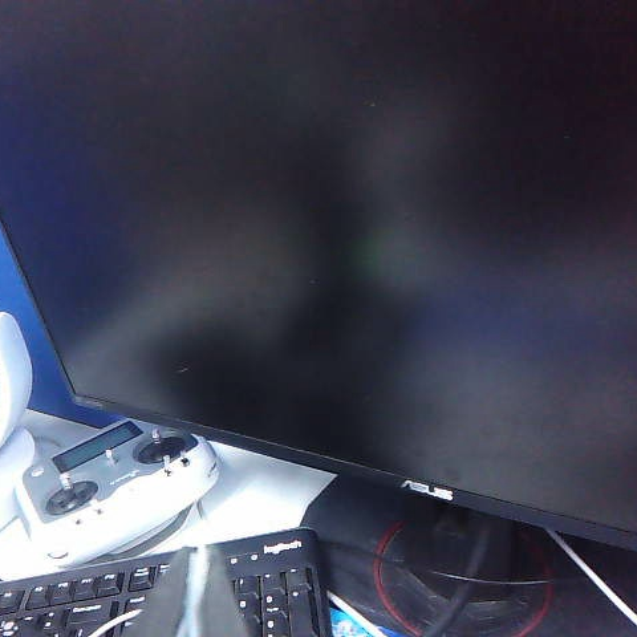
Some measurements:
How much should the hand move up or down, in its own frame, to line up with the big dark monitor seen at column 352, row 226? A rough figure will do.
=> 3 cm down
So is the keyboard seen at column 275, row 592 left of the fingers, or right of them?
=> Right
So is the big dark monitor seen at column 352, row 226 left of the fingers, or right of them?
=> Right
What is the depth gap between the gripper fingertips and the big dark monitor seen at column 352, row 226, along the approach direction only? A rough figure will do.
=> 20 cm
